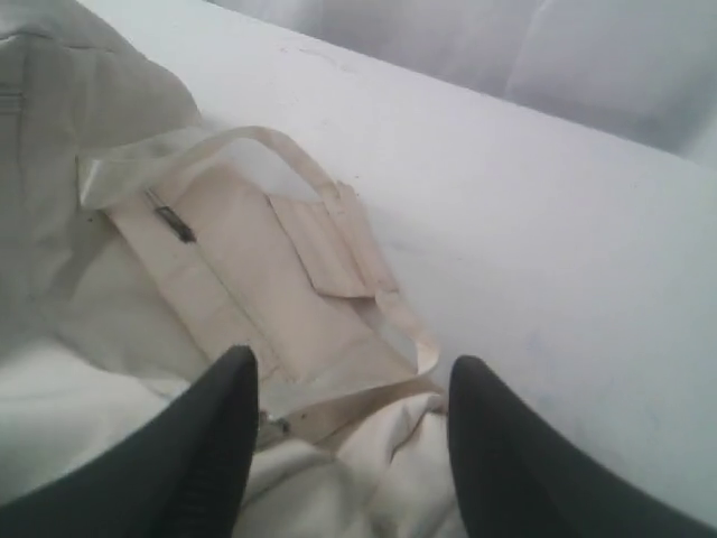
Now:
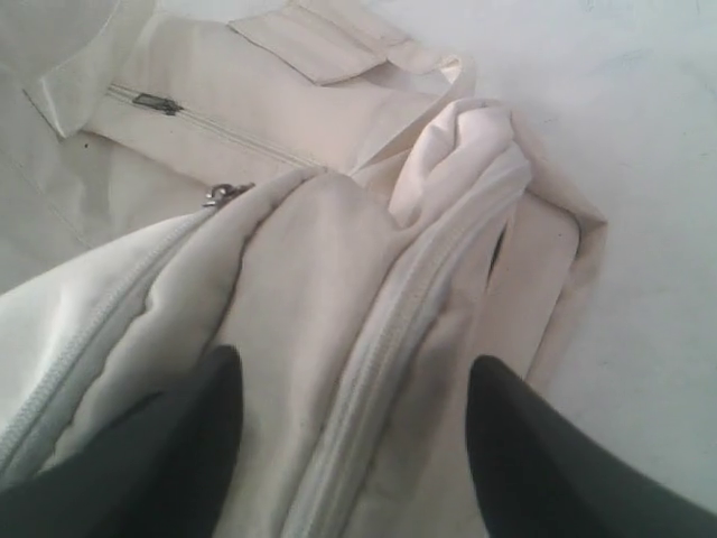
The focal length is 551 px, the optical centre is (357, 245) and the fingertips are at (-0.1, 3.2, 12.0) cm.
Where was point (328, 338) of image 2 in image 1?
out of view
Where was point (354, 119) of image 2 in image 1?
[331, 340]
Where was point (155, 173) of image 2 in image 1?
[136, 276]
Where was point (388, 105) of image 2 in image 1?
[361, 345]
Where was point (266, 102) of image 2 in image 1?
[268, 281]
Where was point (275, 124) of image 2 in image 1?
[265, 305]
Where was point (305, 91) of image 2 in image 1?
[303, 291]
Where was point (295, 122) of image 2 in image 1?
[283, 313]
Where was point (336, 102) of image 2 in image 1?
[323, 316]
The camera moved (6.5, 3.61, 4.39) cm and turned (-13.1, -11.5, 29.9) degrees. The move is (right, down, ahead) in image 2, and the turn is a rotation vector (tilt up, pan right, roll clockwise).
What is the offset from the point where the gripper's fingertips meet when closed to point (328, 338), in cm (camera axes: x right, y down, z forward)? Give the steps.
Match in image 1: out of view, so can't triangulate
Depth by eye ≈ 13.4 cm
Right of the camera = (x - centre x) × depth / focal length = (328 - 357) × 13.4 / 551 = -0.7 cm
Down from the camera = (y - centre y) × depth / focal length = (338 - 245) × 13.4 / 551 = 2.3 cm
From the fingertips = (right, down, depth) - fingertips = (-0.7, 2.3, 13.4) - (-0.1, 3.2, 12.0) = (-0.6, -0.9, 1.4) cm
Would the fingertips close on that exact spot? no
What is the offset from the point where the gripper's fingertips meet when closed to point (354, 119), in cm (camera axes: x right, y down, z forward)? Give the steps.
Match in image 1: (331, 340)
Lens distortion: small
With the camera's turn undone = (331, 340) rotated by (13.1, 11.5, -29.9) degrees = (456, 191)
Shift in x = 456 - 354 = 102 px
Pixels from centre = 456 - 357 = 99 px
Depth = (focal length × move right - pixels from centre × move ahead) / shift = (551 × 6.5 - 99 × 4.39) / 102 = (3581.5 - 434.61) / 102 = 3146.89 / 102 = 30.9 cm
Right of the camera = (x - centre x) × depth / focal length = (354 - 357) × 30.9 / 551 = -0.2 cm
Down from the camera = (y - centre y) × depth / focal length = (119 - 245) × 30.9 / 551 = -7.1 cm
From the fingertips = (right, down, depth) - fingertips = (-0.2, -7.1, 30.9) - (-0.1, 3.2, 12.0) = (-0.1, -10.3, 18.9) cm
Would the fingertips close on that exact spot? no
